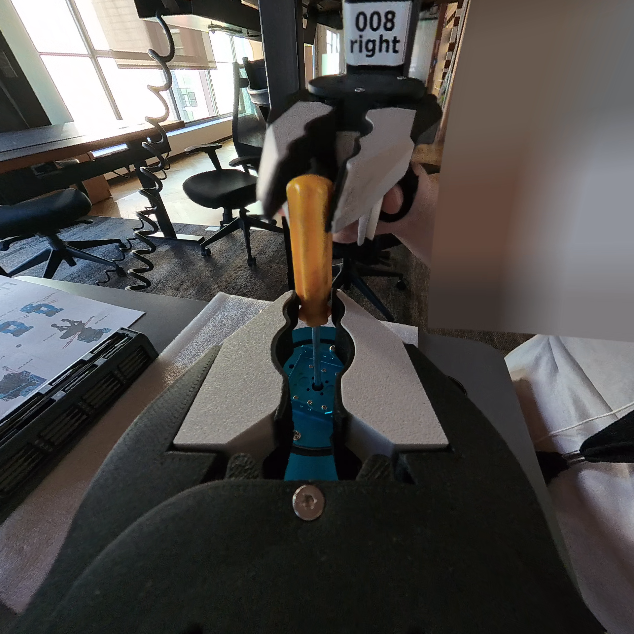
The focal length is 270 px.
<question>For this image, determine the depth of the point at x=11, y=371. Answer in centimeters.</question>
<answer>29.4 cm</answer>
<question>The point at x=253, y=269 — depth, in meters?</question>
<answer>1.761 m</answer>
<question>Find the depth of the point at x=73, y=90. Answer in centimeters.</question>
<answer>300.1 cm</answer>
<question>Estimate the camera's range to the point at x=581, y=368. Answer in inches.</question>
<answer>9.4 in</answer>
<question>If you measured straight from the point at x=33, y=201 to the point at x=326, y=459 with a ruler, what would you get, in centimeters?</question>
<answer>217.9 cm</answer>
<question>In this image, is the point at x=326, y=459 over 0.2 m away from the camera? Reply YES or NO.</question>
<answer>NO</answer>
